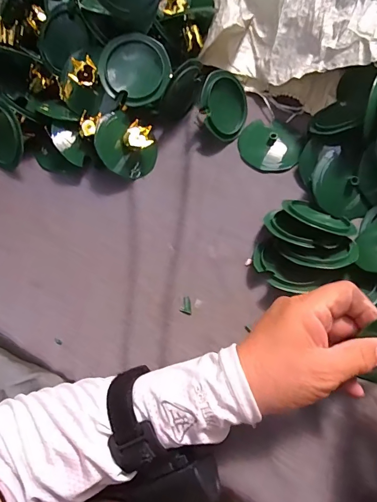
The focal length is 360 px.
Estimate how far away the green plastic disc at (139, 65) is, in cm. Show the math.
Edges: (134, 33), (134, 107)
Actual size ≈ 8.1 cm
Apparent size = 107 − 33 = 74 px
Depth = focal length × actual size / apparent size = 360 × 8.1 / 74 = 39.4 cm
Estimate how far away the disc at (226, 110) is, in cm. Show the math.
Edges: (220, 69), (224, 142)
Actual size ≈ 8.5 cm
Apparent size = √((224 − 220)² + (142 − 69)²) = 73 px
Depth = focal length × actual size / apparent size = 360 × 8.5 / 73 = 41.9 cm
